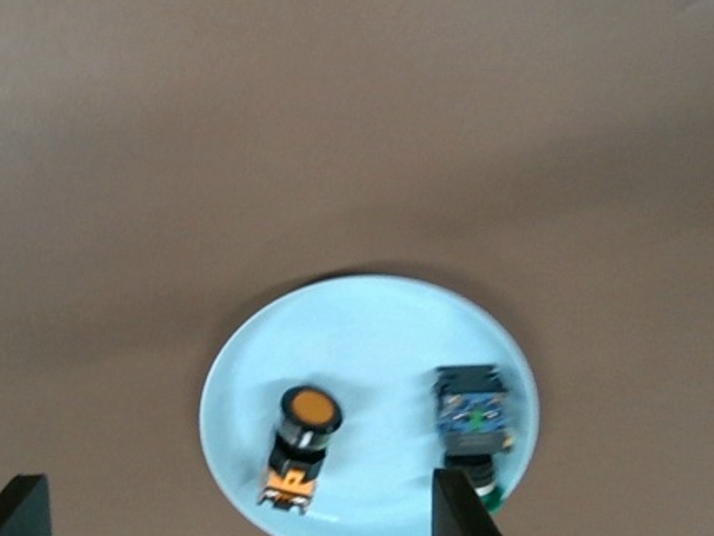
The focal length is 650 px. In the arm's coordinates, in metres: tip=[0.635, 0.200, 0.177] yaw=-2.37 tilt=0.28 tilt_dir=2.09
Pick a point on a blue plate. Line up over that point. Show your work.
Blue plate: pixel (371, 336)
Going straight down, the gripper lands at: (290, 235)
Gap right in the image ≈ 0.043 m
Gap up in the image ≈ -0.057 m
Image right, in the arm's axes = (cos(yaw), sin(yaw)) = (cos(-2.37), sin(-2.37)) = (-0.717, -0.697)
Image up, in the arm's axes = (-sin(yaw), cos(yaw)) = (0.697, -0.717)
Move = gap right * image right + gap up * image up = 0.043 * (-0.717, -0.697) + (-0.057) * (0.697, -0.717) = (-0.071, 0.011) m
Target = tip + move = (0.635, 0.200) + (-0.071, 0.011) = (0.564, 0.211) m
Length of the move = sqrt((-0.071)^2 + 0.011^2) = 0.072 m
Lined up to begin with (within 0.02 m)? 0.072 >= 0.02, so no
